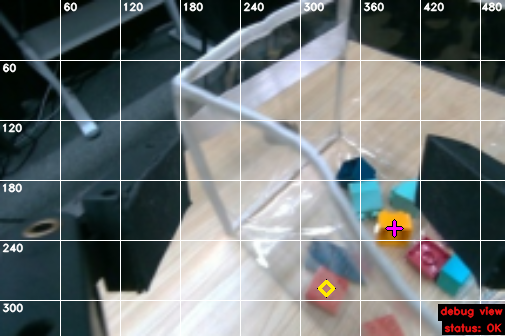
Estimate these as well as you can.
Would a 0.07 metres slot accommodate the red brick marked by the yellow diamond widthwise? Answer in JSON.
{"value": true}
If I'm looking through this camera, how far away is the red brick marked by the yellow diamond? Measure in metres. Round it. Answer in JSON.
{"value_m": 0.29}
